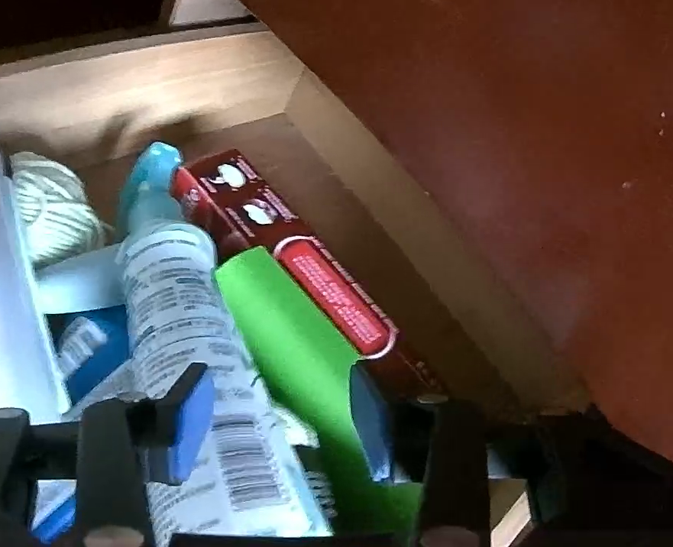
1. Compute the depth of pixel x=323, y=304 in camera coordinates. Use cm. Answer in a sentence.
The distance from the camera to pixel x=323, y=304 is 27.7 centimetres.
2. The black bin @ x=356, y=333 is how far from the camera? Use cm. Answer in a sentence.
I can't spot any black bin.
